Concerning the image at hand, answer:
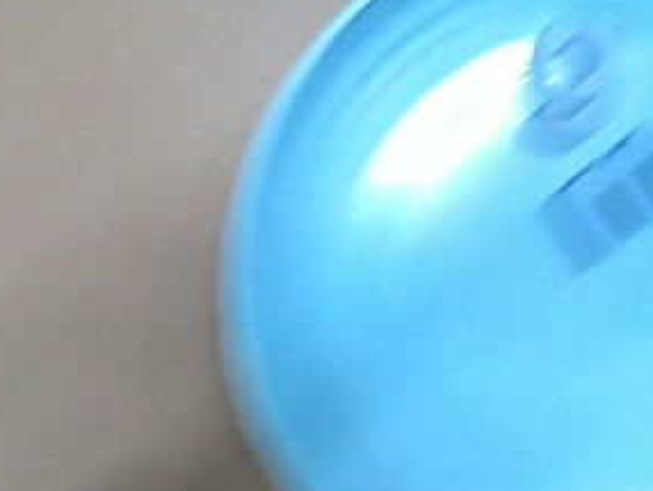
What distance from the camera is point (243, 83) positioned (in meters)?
0.25

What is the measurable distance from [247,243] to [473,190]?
66 mm

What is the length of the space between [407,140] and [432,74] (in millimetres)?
19

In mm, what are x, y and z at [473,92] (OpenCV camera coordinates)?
(40, -41, 246)

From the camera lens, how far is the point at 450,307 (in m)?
0.25

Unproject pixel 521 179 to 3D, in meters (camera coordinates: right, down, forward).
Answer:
(0.054, -0.018, 0.248)

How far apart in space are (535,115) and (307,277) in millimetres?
76

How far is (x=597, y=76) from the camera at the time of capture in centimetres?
24.2

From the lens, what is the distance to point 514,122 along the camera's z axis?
0.808 feet

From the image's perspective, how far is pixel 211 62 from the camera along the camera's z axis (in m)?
0.25

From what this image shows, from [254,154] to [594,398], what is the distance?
121 mm

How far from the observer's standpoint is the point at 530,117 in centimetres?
24.5

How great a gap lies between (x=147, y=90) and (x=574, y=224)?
12.4cm

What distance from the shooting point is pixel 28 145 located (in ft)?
0.82

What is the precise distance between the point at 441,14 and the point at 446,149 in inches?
1.39

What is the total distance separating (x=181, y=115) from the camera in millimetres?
249

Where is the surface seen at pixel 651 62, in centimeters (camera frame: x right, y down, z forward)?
(8.9, -5.0, 24.5)

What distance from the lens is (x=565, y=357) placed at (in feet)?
0.83
